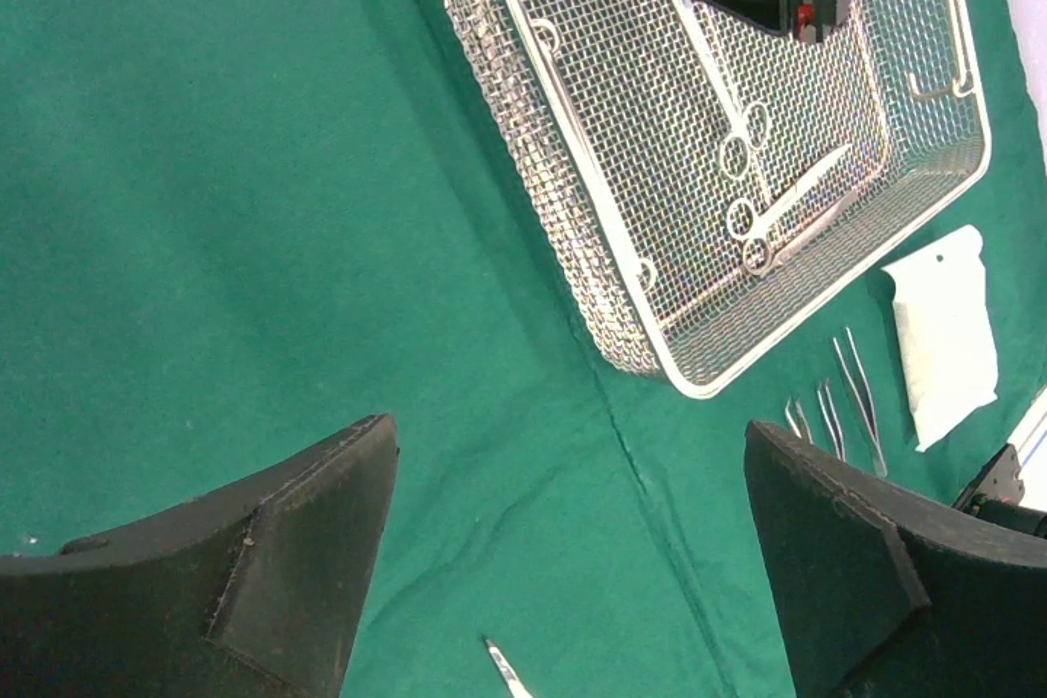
- how wide would u say the white packet is
[inches]
= 3.0
- Which is nearer to the camera, would you say: the scissors seen at (x=499, y=662) or the white packet?
= scissors
- Give the 3D distance separating the scissors seen at (x=499, y=662) and the white packet seen at (x=948, y=355). [inches]
= 16.5
